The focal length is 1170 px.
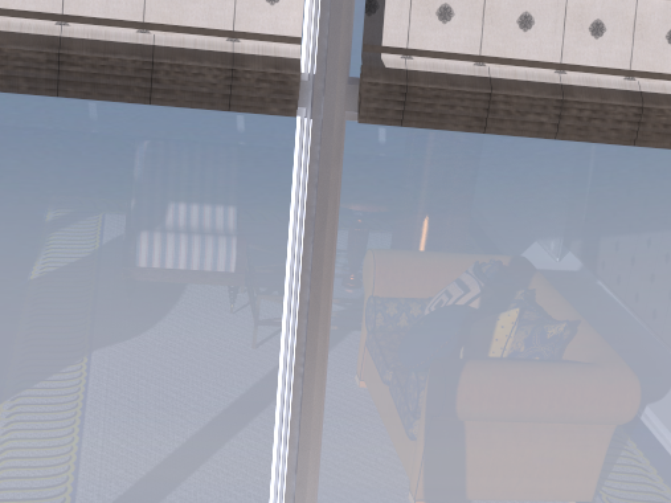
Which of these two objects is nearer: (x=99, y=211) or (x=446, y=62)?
(x=446, y=62)

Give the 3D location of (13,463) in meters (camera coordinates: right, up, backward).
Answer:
(-6.50, -4.29, -23.58)

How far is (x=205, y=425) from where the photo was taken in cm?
2489

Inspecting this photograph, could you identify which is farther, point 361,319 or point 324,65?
point 361,319

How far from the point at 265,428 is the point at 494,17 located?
22.0m

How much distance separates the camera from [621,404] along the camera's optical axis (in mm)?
26318

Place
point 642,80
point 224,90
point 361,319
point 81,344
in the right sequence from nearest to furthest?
point 224,90
point 642,80
point 81,344
point 361,319

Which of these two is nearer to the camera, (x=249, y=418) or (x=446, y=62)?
(x=446, y=62)

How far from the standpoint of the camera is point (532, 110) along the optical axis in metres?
3.70

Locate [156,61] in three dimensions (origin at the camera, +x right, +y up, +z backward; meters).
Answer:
(-0.53, 0.56, -3.48)

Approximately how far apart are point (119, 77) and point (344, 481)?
22500mm

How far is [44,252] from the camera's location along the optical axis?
24706mm

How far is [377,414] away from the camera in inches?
1009

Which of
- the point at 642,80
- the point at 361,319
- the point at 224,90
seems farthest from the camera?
the point at 361,319

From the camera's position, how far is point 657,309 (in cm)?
2676

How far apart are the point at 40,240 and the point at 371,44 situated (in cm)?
2206

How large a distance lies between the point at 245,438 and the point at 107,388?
3.12 m

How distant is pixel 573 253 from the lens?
27.0m

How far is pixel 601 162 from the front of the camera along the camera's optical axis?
27619 millimetres

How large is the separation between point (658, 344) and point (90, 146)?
13.5m

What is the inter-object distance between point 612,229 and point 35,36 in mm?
24846

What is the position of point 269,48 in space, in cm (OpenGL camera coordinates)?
(-20, 61, -358)

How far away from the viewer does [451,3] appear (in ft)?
12.1
